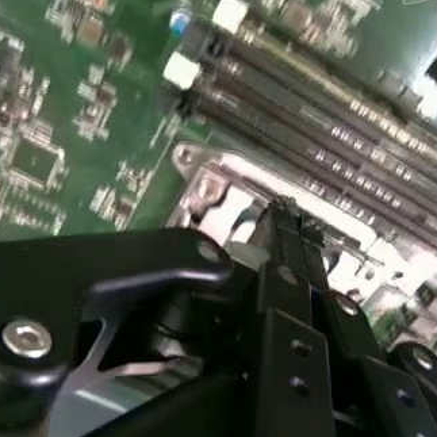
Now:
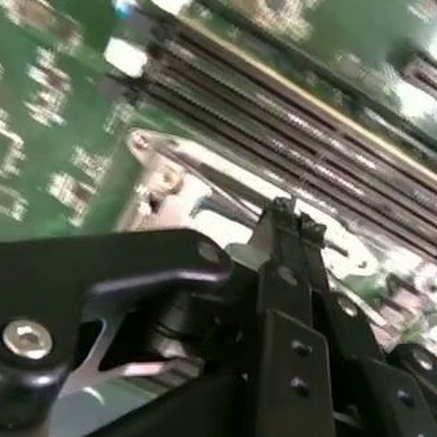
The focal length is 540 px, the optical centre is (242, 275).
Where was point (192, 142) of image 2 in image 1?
[236, 156]
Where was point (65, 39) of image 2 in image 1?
[116, 56]
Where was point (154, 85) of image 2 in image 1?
[202, 100]
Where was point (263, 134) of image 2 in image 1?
[304, 147]
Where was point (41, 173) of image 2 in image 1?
[82, 188]
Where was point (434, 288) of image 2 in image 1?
out of view
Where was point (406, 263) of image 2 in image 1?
out of view
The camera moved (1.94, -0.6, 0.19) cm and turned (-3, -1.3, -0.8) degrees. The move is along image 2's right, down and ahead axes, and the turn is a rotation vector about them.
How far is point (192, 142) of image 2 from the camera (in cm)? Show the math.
In image 1: (236, 156)
Lens distortion: small
Corrected for the turn = (236, 156) rotated by (3, 1.3, 0.8) degrees = (250, 126)
Shift in x = 250 - 192 = 58 px
Pixels from centre = 250 - 242 = 8 px
Depth = (focal length × move right - pixels from centre × move ahead) / shift = (540 × 1.94 - 8 × 0.19) / 58 = (1047.6 - 1.52) / 58 = 1046.08 / 58 = 18.0 cm
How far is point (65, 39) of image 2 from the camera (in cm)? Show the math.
In image 1: (116, 56)
Lens distortion: small
Corrected for the turn = (116, 56) rotated by (3, 1.3, 0.8) degrees = (129, 22)
Shift in x = 129 - 65 = 64 px
Pixels from centre = 129 - 242 = -113 px
Depth = (focal length × move right - pixels from centre × move ahead) / shift = (540 × 1.94 - (-113) × 0.19) / 64 = (1047.6 - (-21.47)) / 64 = 1069.07 / 64 = 16.7 cm
